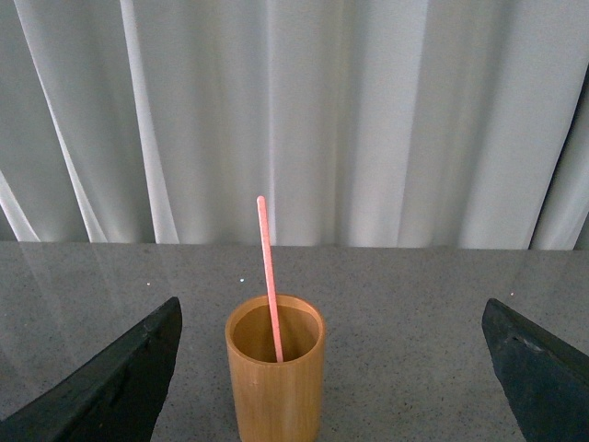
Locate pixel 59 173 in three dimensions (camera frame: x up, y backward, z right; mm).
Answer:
(91, -628, -407)

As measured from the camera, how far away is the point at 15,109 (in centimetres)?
56.2

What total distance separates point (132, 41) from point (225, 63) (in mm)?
125

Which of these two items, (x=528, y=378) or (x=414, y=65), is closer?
(x=528, y=378)

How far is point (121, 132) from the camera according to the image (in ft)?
1.95

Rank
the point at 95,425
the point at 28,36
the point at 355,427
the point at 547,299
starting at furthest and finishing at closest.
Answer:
1. the point at 547,299
2. the point at 28,36
3. the point at 355,427
4. the point at 95,425

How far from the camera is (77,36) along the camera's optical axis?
496mm

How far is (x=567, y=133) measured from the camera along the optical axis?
21.61 inches

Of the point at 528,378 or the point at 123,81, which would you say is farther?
the point at 123,81

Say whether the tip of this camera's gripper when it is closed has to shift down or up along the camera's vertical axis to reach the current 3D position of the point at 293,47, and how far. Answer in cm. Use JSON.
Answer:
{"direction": "up", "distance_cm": 25.9}

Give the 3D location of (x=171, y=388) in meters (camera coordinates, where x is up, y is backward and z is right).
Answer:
(-0.182, -0.408, -0.138)

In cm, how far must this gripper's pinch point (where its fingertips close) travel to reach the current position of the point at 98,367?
5.5

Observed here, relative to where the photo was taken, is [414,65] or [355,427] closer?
[355,427]

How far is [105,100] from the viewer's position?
55.7 cm

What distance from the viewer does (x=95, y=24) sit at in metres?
0.51

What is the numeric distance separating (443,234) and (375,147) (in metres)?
0.22

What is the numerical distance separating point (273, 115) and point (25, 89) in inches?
15.04

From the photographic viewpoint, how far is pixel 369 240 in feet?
2.14

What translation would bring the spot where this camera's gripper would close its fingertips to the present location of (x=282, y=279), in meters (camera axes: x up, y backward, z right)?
(-0.061, -0.474, -0.028)

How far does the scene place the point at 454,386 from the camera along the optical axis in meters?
0.40

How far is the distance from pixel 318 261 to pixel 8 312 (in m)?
0.46

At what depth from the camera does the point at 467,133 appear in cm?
56.3

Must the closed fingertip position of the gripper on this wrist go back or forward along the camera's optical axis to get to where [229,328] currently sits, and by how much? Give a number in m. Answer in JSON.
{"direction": "forward", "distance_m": 0.203}

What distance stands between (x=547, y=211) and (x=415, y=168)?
256 mm

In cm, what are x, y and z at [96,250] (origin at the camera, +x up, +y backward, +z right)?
(-4.5, -65.1, -35.5)

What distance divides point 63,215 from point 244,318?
20.48 inches

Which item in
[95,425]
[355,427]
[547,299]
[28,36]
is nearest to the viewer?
[95,425]
